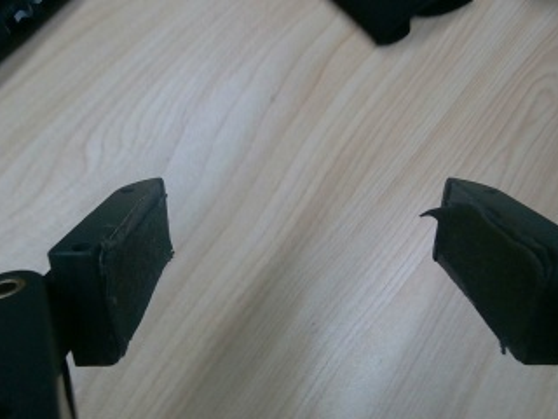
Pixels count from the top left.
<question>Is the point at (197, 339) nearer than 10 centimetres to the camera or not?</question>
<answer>no</answer>
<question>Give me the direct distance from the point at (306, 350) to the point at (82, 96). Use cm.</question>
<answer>15.7 centimetres</answer>
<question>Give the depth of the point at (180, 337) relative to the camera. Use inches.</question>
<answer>5.9 inches</answer>
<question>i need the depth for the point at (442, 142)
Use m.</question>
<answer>0.202 metres</answer>
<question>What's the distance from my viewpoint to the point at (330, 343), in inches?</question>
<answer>6.2 inches</answer>
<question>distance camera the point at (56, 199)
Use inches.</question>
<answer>6.4 inches</answer>
